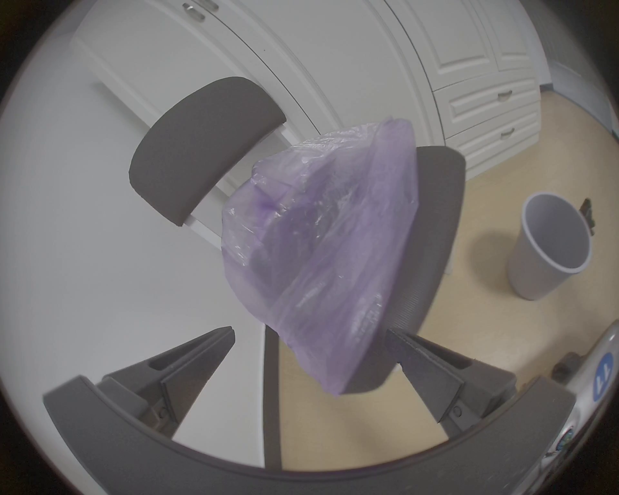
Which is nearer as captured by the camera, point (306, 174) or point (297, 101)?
point (306, 174)

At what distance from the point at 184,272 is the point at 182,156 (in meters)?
0.427

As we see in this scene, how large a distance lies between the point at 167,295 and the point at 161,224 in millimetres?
272

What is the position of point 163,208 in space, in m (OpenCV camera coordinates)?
(-0.298, -0.082, 0.270)

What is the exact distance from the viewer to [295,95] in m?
0.362

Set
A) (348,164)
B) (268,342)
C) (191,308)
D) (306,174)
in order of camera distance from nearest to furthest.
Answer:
1. (348,164)
2. (306,174)
3. (191,308)
4. (268,342)

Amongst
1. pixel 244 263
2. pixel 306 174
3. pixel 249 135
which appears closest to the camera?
pixel 244 263

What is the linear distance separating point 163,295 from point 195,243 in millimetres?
261

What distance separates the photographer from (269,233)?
0.241m

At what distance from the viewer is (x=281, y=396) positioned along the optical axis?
22.03 inches

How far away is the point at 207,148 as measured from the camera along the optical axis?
0.951 feet

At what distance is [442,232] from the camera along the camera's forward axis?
15.5 cm

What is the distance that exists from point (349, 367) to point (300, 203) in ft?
0.755

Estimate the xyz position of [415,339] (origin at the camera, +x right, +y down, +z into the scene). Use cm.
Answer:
(5.5, 4.7, 7.0)

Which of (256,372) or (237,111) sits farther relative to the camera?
(256,372)

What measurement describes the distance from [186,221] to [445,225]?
46.0 centimetres

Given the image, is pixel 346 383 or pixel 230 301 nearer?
pixel 346 383

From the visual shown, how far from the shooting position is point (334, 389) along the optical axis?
0.436ft

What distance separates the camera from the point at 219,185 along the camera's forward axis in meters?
0.548

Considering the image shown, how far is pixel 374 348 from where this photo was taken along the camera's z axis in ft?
0.441

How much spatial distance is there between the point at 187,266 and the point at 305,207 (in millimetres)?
551

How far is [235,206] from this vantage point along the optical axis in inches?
9.23

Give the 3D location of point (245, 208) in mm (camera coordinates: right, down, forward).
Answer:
(-95, -61, 241)
